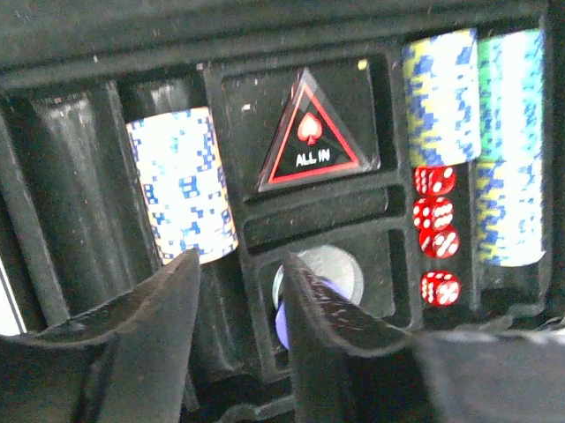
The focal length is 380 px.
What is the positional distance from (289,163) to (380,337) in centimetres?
15.3

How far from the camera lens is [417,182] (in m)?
0.247

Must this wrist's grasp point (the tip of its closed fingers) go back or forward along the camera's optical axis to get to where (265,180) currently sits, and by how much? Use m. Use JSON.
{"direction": "forward", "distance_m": 0.061}

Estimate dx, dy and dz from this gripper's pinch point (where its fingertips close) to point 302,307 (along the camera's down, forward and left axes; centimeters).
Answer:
(0.4, -5.8, -2.1)

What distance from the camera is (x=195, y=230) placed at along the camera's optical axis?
0.172 metres

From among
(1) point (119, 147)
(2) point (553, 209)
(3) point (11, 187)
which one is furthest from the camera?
(2) point (553, 209)

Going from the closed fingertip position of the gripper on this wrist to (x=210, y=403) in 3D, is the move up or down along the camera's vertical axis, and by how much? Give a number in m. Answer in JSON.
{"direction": "down", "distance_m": 0.091}

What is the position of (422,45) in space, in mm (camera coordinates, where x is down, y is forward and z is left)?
(-86, 202, -72)

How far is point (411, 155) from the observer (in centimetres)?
22.6

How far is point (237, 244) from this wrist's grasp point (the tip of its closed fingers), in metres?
0.055

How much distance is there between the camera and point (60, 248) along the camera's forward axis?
0.179 metres

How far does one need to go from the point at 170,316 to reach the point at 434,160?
175 mm

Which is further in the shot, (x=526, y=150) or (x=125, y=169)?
(x=526, y=150)

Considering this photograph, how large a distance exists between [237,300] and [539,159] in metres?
0.197

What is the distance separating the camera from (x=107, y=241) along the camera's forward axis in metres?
0.194

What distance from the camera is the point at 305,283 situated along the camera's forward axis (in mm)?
106

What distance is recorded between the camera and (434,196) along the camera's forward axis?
0.246 m

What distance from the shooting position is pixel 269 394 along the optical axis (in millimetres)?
216

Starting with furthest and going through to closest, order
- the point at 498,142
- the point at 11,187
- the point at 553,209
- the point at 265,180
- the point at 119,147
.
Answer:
the point at 553,209 → the point at 498,142 → the point at 265,180 → the point at 119,147 → the point at 11,187

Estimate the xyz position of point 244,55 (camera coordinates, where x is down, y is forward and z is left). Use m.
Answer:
(-0.071, 0.174, 0.017)

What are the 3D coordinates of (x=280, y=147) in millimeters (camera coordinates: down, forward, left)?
(-35, 211, 2)

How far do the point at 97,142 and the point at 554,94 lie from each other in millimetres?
263

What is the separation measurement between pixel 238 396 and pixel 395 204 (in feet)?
0.485

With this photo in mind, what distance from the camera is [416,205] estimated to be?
0.816ft

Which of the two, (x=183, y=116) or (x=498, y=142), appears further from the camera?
(x=498, y=142)

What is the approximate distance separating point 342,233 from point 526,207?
112 mm

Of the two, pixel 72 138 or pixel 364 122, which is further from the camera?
pixel 364 122
